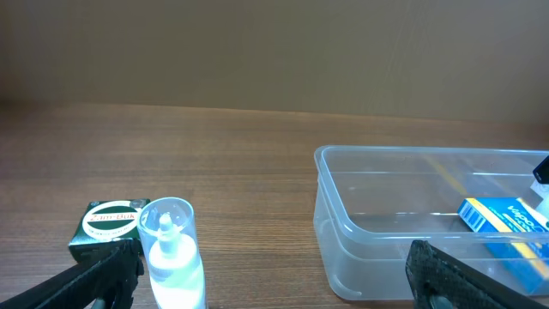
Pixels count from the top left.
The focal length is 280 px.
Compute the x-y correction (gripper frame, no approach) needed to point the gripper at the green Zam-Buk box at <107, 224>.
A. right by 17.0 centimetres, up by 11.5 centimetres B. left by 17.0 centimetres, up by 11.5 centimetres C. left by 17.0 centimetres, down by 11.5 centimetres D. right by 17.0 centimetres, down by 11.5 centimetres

C. left by 17.0 centimetres, down by 11.5 centimetres

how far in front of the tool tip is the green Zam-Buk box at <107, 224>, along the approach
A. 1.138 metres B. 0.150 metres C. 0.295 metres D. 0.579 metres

B. 0.150 metres

